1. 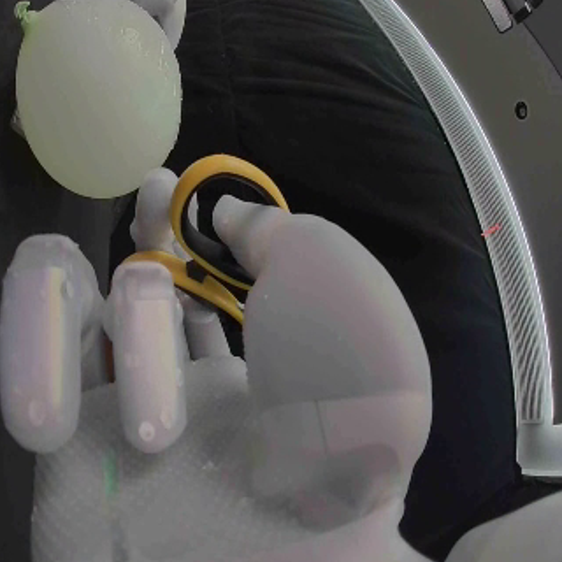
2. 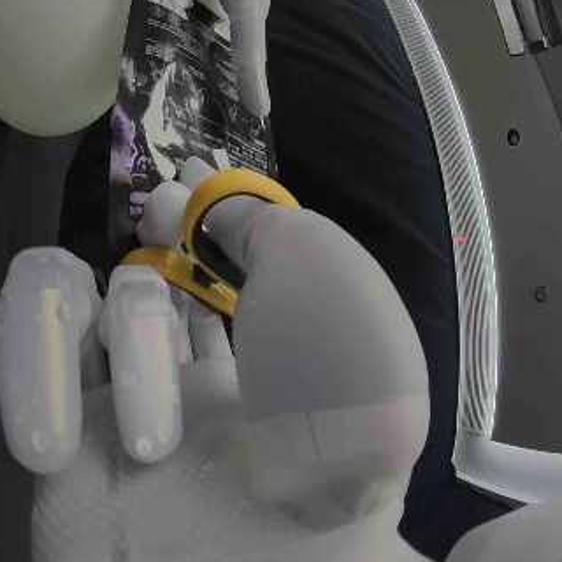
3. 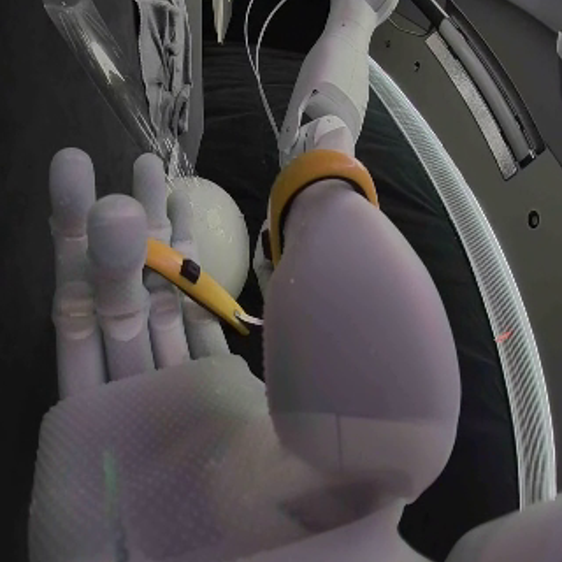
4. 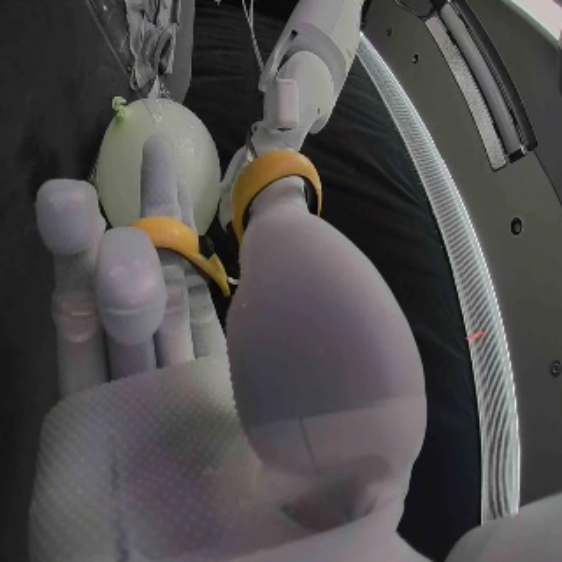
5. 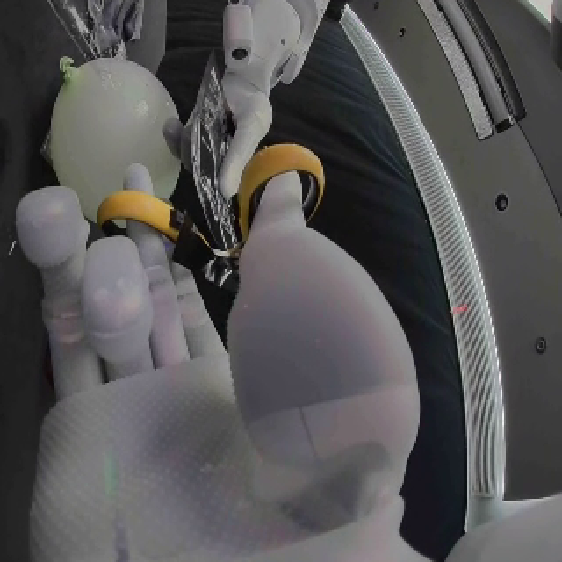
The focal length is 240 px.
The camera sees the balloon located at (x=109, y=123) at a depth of 14.7 centimeters.
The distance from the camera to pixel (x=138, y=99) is 16.2 centimeters.
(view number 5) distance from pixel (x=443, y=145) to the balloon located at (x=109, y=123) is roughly 178.4 centimeters
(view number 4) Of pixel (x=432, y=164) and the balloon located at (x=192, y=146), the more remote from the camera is pixel (x=432, y=164).
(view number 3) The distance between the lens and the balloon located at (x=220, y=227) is 24.9 centimeters.
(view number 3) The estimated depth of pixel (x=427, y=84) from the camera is 147.1 centimeters.
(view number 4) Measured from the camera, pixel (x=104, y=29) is 15.2 centimeters away.
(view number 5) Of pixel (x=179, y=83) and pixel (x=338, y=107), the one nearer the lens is pixel (x=179, y=83).
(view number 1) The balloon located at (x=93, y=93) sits 11.0 centimeters from the camera.
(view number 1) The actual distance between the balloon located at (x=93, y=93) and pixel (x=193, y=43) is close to 113.6 centimeters.
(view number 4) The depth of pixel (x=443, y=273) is 135.6 centimeters.
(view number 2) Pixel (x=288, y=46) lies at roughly 83.3 centimeters from the camera.
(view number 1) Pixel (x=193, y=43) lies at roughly 85.4 centimeters from the camera.
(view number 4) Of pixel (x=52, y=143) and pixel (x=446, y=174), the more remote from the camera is pixel (x=446, y=174).
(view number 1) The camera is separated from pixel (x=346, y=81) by 107.5 centimeters.
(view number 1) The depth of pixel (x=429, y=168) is 111.9 centimeters.
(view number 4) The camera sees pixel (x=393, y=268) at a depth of 119.3 centimeters.
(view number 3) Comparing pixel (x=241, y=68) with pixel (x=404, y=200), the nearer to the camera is pixel (x=404, y=200).
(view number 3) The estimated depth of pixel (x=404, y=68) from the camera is 165.0 centimeters.
